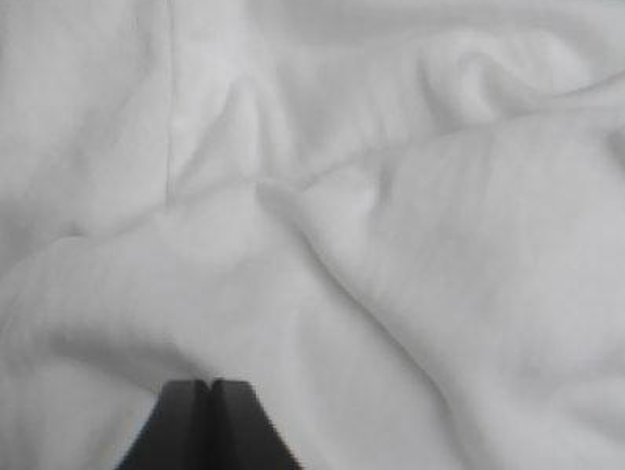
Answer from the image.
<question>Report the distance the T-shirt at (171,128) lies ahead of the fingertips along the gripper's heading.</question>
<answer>88 millimetres</answer>
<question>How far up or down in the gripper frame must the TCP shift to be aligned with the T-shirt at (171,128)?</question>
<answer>29 millimetres up</answer>
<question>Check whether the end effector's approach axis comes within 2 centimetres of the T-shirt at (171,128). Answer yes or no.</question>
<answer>no</answer>
